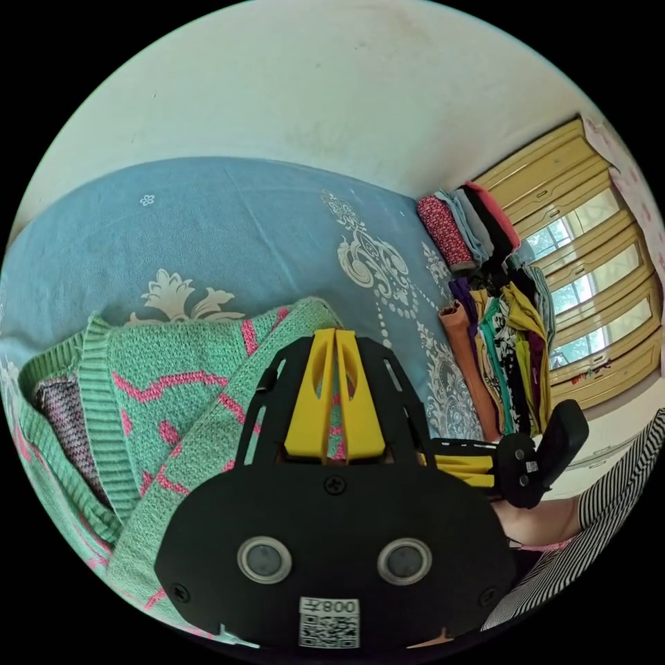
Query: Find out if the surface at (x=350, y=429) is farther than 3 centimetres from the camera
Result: yes
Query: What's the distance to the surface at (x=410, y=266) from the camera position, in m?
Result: Somewhere near 0.518 metres.
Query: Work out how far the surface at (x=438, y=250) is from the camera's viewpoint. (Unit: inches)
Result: About 30.1 inches from the camera.
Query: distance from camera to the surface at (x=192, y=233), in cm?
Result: Approximately 19.5 centimetres.
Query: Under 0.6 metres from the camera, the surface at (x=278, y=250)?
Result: yes
